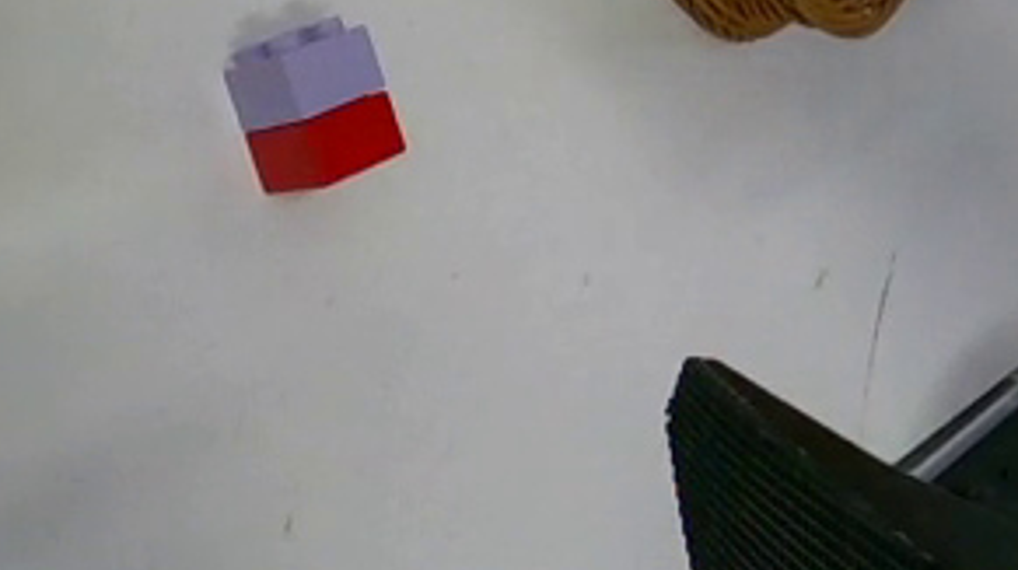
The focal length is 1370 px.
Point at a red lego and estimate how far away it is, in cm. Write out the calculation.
Position in the image: (316, 152)
Opposite edges: (257, 170), (396, 125)
Span in pixels = sqrt((396 - 257)**2 + (170 - 125)**2) = 146 px
Real span ~ 4.2 cm
Depth = focal length * real span / span in pixels = 1370 * 4.2 / 146 = 39.4 cm
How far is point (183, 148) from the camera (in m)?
0.387
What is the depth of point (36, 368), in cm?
35.8
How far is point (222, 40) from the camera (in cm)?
39.7
